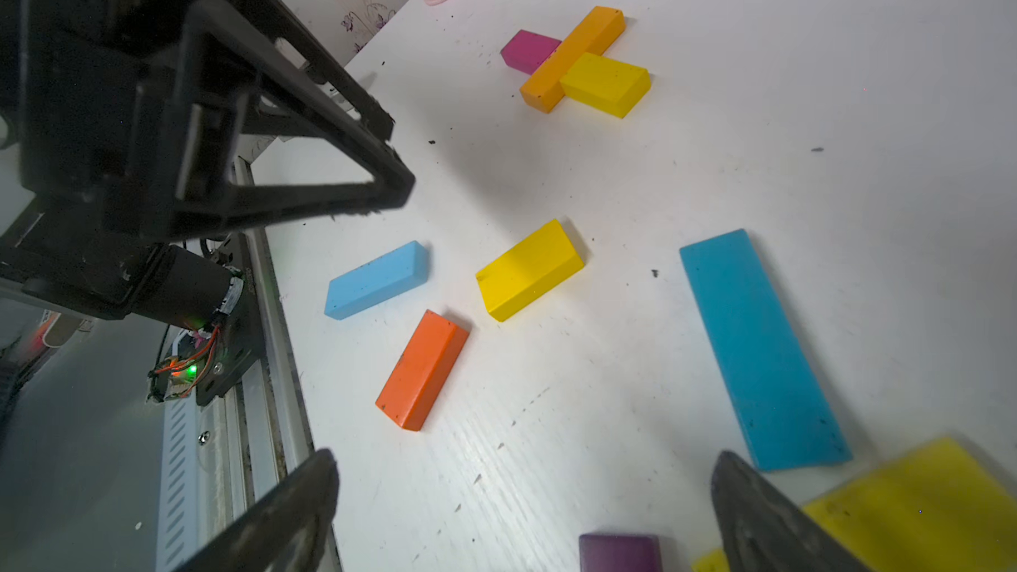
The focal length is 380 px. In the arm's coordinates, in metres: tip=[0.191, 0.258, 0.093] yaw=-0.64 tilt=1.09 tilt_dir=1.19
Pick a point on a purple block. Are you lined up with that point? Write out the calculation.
Purple block: pixel (620, 563)
Going straight down, the gripper lands at: (607, 490)
Error right in the picture ≈ 0.005 m
Error up in the picture ≈ -0.023 m
Picture right, in the arm's axes = (cos(yaw), sin(yaw)) = (cos(-0.64), sin(-0.64)) = (0.802, -0.597)
Picture up, in the arm's axes = (-sin(yaw), cos(yaw)) = (0.597, 0.802)
Move = error right × picture right + error up × picture up = 0.005 × (0.802, -0.597) + (-0.023) × (0.597, 0.802) = (-0.010, -0.021) m
Goal = tip + move = (0.191, 0.258) + (-0.010, -0.021) = (0.181, 0.237) m
Distance to move = √((-0.010)² + (-0.021)²) = 0.023 m
Lined up (within 0.02 m)? 0.023 ≥ 0.02, so no
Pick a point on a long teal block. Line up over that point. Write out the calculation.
Long teal block: pixel (760, 348)
Going straight down, the gripper lands at: (607, 490)
Error right in the picture ≈ 0.069 m
Error up in the picture ≈ 0.044 m
Picture right, in the arm's axes = (cos(yaw), sin(yaw)) = (cos(-0.64), sin(-0.64)) = (0.802, -0.597)
Picture up, in the arm's axes = (-sin(yaw), cos(yaw)) = (0.597, 0.802)
Move = error right × picture right + error up × picture up = 0.069 × (0.802, -0.597) + 0.044 × (0.597, 0.802) = (0.082, -0.006) m
Goal = tip + move = (0.191, 0.258) + (0.082, -0.006) = (0.273, 0.252) m
Distance to move = √(0.082² + (-0.006)²) = 0.082 m
Lined up before moving (within 0.02 m)? 0.082 ≥ 0.02, so no
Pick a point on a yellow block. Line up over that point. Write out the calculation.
Yellow block: pixel (927, 509)
Going straight down, the gripper lands at: (607, 490)
Error right in the picture ≈ 0.098 m
Error up in the picture ≈ -0.007 m
Picture right, in the arm's axes = (cos(yaw), sin(yaw)) = (cos(-0.64), sin(-0.64)) = (0.802, -0.597)
Picture up, in the arm's axes = (-sin(yaw), cos(yaw)) = (0.597, 0.802)
Move = error right × picture right + error up × picture up = 0.098 × (0.802, -0.597) + (-0.007) × (0.597, 0.802) = (0.074, -0.064) m
Goal = tip + move = (0.191, 0.258) + (0.074, -0.064) = (0.265, 0.194) m
Distance to move = √(0.074² + (-0.064)²) = 0.098 m
Lined up before moving (within 0.02 m)? 0.098 ≥ 0.02, so no
